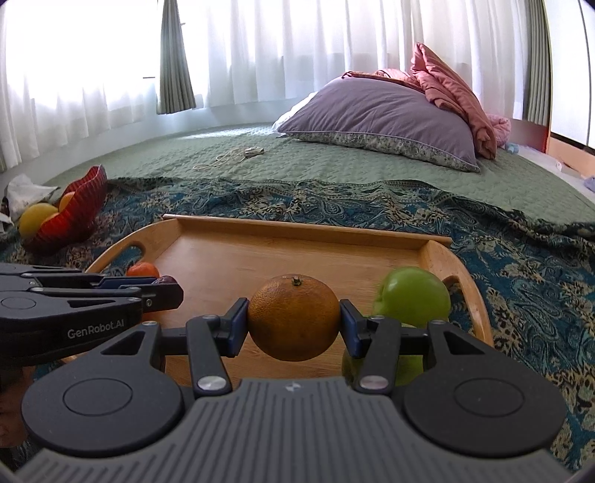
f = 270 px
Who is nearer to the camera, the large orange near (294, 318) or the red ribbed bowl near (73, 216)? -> The large orange.
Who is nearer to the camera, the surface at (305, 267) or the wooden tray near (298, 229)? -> The surface at (305, 267).
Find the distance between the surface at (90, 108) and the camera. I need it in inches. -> 38.1 in.
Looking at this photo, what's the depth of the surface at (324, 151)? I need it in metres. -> 0.797 m.
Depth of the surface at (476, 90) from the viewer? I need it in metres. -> 1.115 m.
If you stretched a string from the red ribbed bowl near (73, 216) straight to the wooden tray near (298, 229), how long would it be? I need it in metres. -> 0.339 m.
